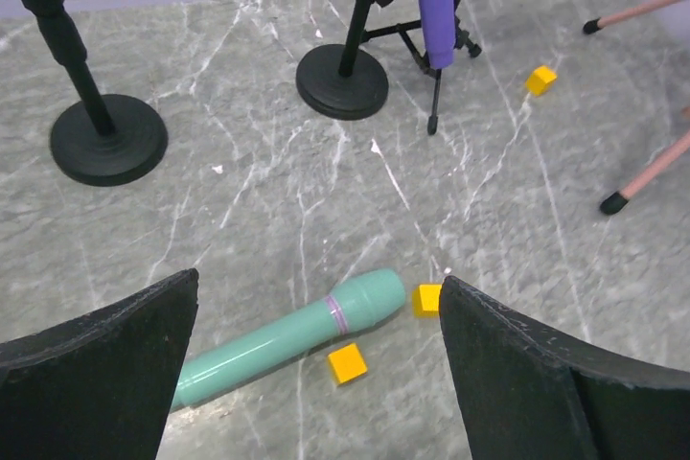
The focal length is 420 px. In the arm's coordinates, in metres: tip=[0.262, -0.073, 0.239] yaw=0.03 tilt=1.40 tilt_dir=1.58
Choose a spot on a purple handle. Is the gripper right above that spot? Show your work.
Purple handle: at (438, 35)
Spot straight below the gripper: (291, 384)
Offset right in the picture ≈ 0.121 m
Offset up in the picture ≈ 0.314 m
Picture right, in the arm's axes = (cos(yaw), sin(yaw)) = (cos(0.03), sin(0.03)) = (1.000, 0.030)
Picture up, in the arm's axes = (-sin(yaw), cos(yaw)) = (-0.030, 1.000)
Move = offset right × picture right + offset up × picture up = 0.121 × (1.000, 0.030) + 0.314 × (-0.030, 1.000) = (0.112, 0.318) m
New position = tip + move = (0.262, -0.073) + (0.112, 0.318) = (0.374, 0.245) m
Distance to move = √(0.112² + 0.318²) = 0.337 m
Lined up (within 0.02 m)? 0.337 ≥ 0.02, so no
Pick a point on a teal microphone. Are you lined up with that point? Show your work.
Teal microphone: at (367, 297)
Spot straight below the gripper: (291, 384)
Offset right in the picture ≈ 0.059 m
Offset up in the picture ≈ 0.065 m
Picture right, in the arm's axes = (cos(yaw), sin(yaw)) = (cos(0.03), sin(0.03)) = (1.000, 0.030)
Picture up, in the arm's axes = (-sin(yaw), cos(yaw)) = (-0.030, 1.000)
Move = offset right × picture right + offset up × picture up = 0.059 × (1.000, 0.030) + 0.065 × (-0.030, 1.000) = (0.057, 0.067) m
New position = tip + move = (0.262, -0.073) + (0.057, 0.067) = (0.319, -0.006) m
Distance to move = √(0.057² + 0.067²) = 0.088 m
Lined up (within 0.02 m)? 0.088 ≥ 0.02, so no
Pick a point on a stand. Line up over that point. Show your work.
Stand: at (107, 133)
Spot straight below the gripper: (291, 384)
Offset right in the picture ≈ -0.197 m
Offset up in the picture ≈ 0.224 m
Picture right, in the arm's axes = (cos(yaw), sin(yaw)) = (cos(0.03), sin(0.03)) = (1.000, 0.030)
Picture up, in the arm's axes = (-sin(yaw), cos(yaw)) = (-0.030, 1.000)
Move = offset right × picture right + offset up × picture up = -0.197 × (1.000, 0.030) + 0.224 × (-0.030, 1.000) = (-0.204, 0.218) m
New position = tip + move = (0.262, -0.073) + (-0.204, 0.218) = (0.058, 0.145) m
Distance to move = √((-0.204)² + 0.218²) = 0.299 m
Lined up before moving (within 0.02 m)? 0.299 ≥ 0.02, so no
